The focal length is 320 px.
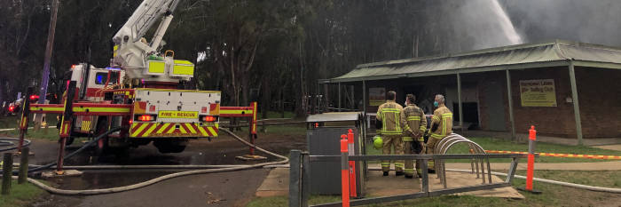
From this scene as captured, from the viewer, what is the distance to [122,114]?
270 inches

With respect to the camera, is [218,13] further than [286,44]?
No

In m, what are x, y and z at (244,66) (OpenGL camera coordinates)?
(-3.83, 2.16, -18.45)

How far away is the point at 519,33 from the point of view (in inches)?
1555

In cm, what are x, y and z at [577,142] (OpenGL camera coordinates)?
(922, -135, -1097)

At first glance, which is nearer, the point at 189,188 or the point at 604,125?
the point at 189,188

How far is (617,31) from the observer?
111 feet

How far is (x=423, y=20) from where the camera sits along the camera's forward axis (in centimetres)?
3058

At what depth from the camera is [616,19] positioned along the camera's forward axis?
1313 inches

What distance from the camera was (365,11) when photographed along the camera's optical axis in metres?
29.0

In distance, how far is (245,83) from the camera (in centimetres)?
1902

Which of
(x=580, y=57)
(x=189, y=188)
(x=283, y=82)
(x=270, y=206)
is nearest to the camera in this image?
(x=270, y=206)

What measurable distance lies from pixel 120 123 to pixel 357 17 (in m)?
24.2

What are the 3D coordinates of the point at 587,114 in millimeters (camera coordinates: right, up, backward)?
(11230, -431, -12891)

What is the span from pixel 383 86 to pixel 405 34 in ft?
41.5

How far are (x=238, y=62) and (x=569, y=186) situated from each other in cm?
1515

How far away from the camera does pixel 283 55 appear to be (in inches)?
1022

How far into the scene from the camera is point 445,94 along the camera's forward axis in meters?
17.3

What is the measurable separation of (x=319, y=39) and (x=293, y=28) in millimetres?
10408

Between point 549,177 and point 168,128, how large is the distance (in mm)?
7807

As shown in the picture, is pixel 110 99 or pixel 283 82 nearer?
pixel 110 99

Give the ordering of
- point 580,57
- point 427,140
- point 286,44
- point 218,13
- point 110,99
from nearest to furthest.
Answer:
point 427,140, point 110,99, point 580,57, point 218,13, point 286,44

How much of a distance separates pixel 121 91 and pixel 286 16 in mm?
10314
